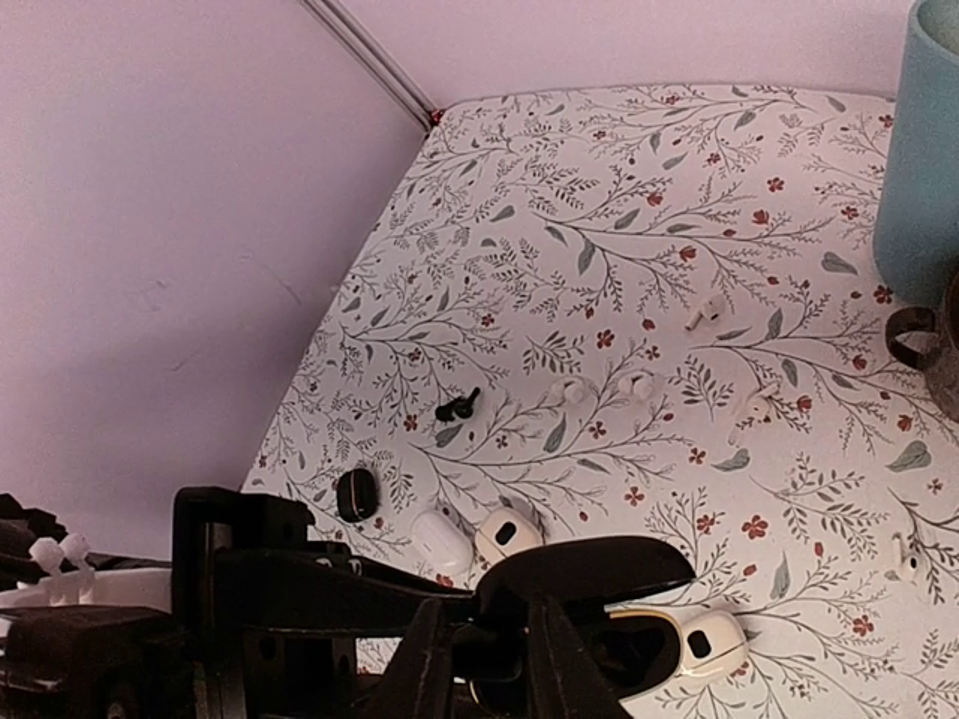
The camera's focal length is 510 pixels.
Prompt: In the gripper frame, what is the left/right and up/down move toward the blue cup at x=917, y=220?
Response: Right 261mm / up 67mm.

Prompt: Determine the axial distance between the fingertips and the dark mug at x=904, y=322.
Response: Around 151mm.

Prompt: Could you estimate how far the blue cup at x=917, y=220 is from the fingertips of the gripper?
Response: Around 319mm.

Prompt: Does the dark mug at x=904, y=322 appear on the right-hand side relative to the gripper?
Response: Yes.

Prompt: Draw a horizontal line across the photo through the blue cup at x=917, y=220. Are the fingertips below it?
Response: Yes.

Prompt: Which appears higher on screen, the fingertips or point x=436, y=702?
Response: The fingertips.

